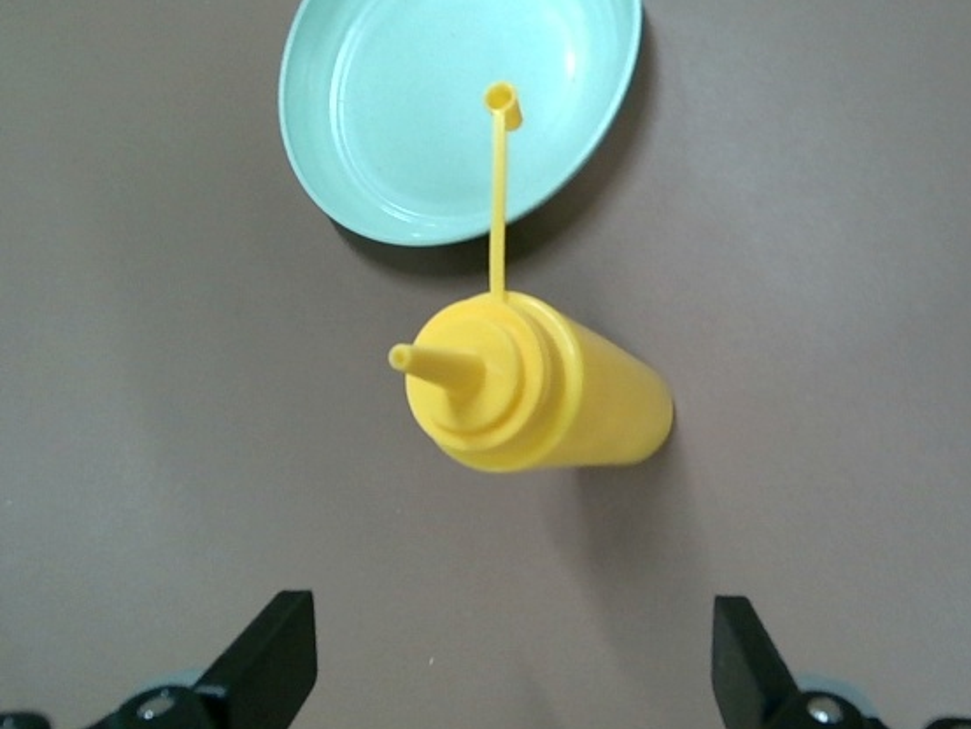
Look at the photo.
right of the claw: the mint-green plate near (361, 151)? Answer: No
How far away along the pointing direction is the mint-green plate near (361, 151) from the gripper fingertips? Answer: Around 8.6 in to go.
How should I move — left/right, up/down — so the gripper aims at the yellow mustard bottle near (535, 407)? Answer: Move the gripper 0.2 in right and 2.0 in up.
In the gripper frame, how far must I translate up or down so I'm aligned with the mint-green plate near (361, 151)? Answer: About 5.9 in up.
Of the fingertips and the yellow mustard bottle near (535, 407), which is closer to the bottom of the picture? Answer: The fingertips are nearer the bottom of the picture than the yellow mustard bottle near (535, 407).
